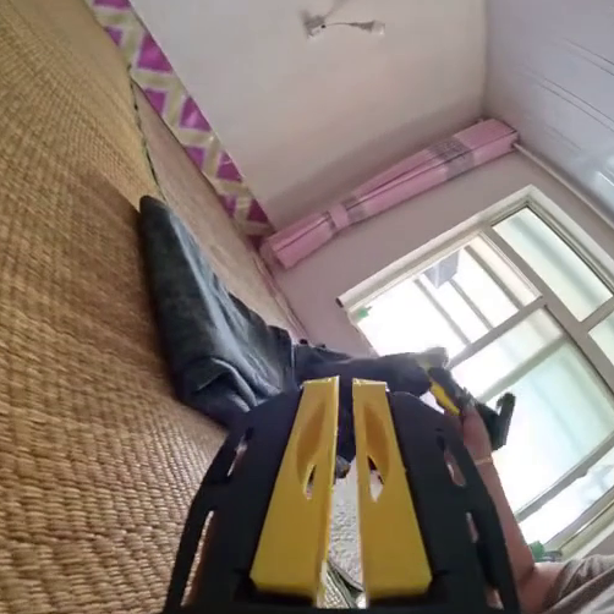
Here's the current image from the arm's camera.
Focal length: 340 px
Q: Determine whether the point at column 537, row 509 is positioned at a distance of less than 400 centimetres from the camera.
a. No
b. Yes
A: b. Yes
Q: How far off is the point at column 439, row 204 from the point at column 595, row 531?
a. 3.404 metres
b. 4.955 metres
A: a. 3.404 metres
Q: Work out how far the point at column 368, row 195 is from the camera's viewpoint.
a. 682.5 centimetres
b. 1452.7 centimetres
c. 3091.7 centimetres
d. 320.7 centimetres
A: d. 320.7 centimetres
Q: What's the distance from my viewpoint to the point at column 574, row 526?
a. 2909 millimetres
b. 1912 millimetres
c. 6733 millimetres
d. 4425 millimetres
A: b. 1912 millimetres
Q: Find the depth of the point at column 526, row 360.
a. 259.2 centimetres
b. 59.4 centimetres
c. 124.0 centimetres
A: a. 259.2 centimetres
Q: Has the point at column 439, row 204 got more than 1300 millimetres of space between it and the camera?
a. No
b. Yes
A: b. Yes
